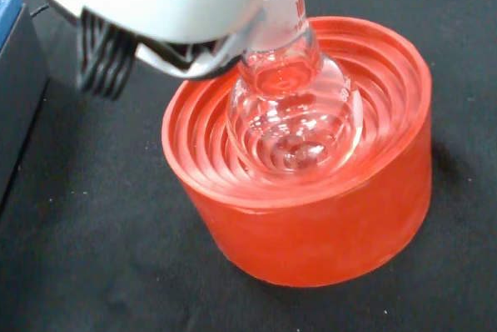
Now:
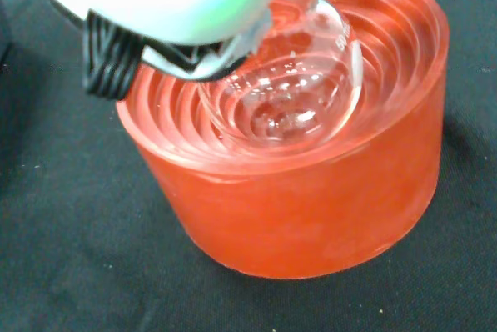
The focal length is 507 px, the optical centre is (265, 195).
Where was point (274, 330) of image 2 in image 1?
[298, 330]
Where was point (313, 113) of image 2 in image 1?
[323, 146]
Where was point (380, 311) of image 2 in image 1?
[385, 312]
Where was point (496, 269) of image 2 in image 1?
[479, 275]
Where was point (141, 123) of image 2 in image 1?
[183, 163]
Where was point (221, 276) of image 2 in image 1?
[251, 286]
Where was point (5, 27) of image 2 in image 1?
[43, 64]
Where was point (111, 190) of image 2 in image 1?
[151, 213]
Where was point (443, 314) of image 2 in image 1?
[436, 313]
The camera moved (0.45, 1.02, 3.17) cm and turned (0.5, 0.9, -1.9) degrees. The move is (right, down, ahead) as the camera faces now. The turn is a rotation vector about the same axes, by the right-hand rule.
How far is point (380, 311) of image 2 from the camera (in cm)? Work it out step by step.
Same point in image 1: (385, 312)
Lens distortion: small
Without the rotation = (385, 312) rotated by (-0.5, -0.9, 1.9) degrees = (373, 320)
Disparity in y = 320 − 311 = 9 px, too small to triangulate
Depth ≈ 14.2 cm
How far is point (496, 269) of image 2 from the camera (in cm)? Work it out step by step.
Same point in image 1: (479, 275)
Lens distortion: small
Without the rotation = (479, 275) rotated by (-0.5, -0.9, 1.9) degrees = (467, 286)
Disparity in x = 467 − 496 = -29 px
Pixels from centre = 467 − 265 = 202 px
Depth = (focal length × move right − pixels from centre × move ahead) ÷ disparity = (507 × 0.45 − 202 × 3.17) ÷ (-29) = (228.15 − 640.34) ÷ (-29) = -412.19 ÷ (-29) = 14.2 cm
